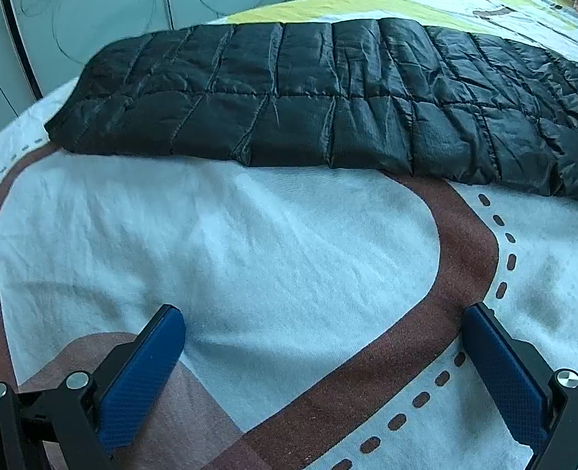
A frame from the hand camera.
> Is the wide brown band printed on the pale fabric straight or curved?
Curved
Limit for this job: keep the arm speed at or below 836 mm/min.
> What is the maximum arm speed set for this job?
836 mm/min
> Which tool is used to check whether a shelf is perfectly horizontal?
A spirit level
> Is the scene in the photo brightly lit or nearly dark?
Brightly lit
> Give an estimate of the distance between the point at (116, 242) and the point at (115, 80).
~5.0 in
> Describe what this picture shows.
A black quilted padded item lies across pale blue fabric with a brown printed pattern, with two blue gripper fingers at the lower edges.
